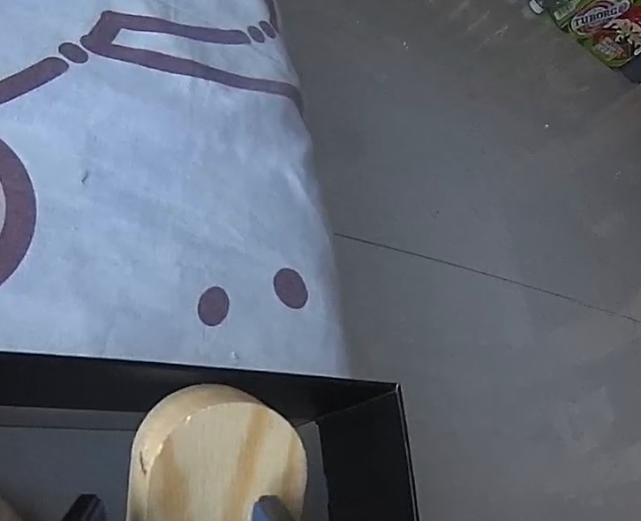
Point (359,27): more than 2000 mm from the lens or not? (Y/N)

N

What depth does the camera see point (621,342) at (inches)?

Close to 36.2 in.

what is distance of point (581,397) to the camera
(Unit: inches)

Looks like 30.6 in.

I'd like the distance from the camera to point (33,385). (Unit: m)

Around 0.159 m.

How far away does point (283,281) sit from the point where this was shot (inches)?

Roughly 11.8 in from the viewpoint.

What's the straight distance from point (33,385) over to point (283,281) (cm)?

It's about 15.4 cm.

